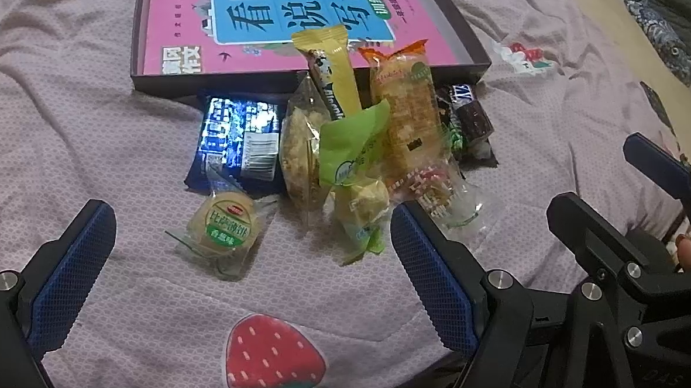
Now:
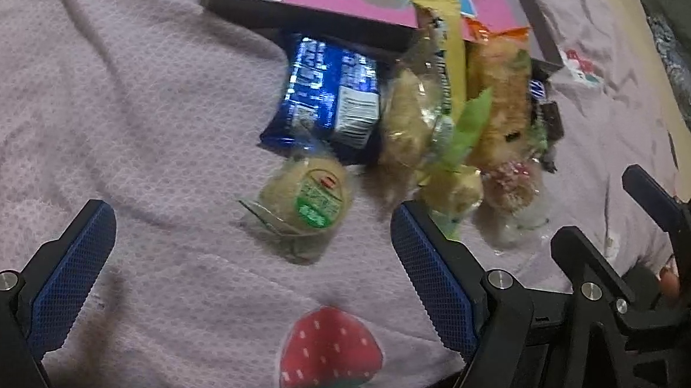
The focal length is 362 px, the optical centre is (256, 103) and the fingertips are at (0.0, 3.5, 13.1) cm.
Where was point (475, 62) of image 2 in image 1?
[374, 85]
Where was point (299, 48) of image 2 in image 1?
[209, 108]
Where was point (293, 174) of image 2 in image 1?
[205, 207]
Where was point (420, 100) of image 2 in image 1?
[307, 131]
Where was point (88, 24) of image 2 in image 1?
[49, 113]
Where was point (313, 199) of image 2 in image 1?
[222, 224]
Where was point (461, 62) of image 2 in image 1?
[353, 89]
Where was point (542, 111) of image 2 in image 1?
[457, 113]
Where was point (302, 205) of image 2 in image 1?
[213, 230]
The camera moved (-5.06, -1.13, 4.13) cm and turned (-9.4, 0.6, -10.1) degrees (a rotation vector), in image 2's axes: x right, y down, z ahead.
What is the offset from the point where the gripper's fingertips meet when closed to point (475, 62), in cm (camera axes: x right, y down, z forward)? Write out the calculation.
Same point in image 1: (374, 85)
Lens distortion: too large to triangulate
Estimated depth ≈ 17.7 cm
Right of the camera ≈ 12.4 cm
Down from the camera ≈ -2.4 cm
Offset = (right, down, depth) - fingertips = (12.4, -2.4, 17.7) - (0.0, 3.5, 13.1) = (12.4, -5.9, 4.6) cm
Between the fingers? no
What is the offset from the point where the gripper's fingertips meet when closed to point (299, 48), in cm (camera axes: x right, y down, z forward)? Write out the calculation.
Same point in image 1: (209, 108)
Lens distortion: small
With the camera's turn undone = (209, 108) rotated by (9.4, -0.6, 10.1) degrees = (210, 40)
Parallax in x = 210 - 299 = -89 px
Pixels from centre = 210 - 256 = -46 px
Depth = (focal length · move right - pixels from centre · move ahead) / parallax = (362 · (-5.06) - (-46) · 4.13) / (-89) = (-1831.72 - (-189.98)) / (-89) = -1641.74 / (-89) = 18.4 cm
Right of the camera = (x - centre x) · depth / focal length = (299 - 256) · 18.4 / 362 = 2.2 cm
Down from the camera = (y - centre y) · depth / focal length = (48 - 103) · 18.4 / 362 = -2.8 cm
Offset = (right, down, depth) - fingertips = (2.2, -2.8, 18.4) - (0.0, 3.5, 13.1) = (2.2, -6.3, 5.3) cm
Between the fingers? no
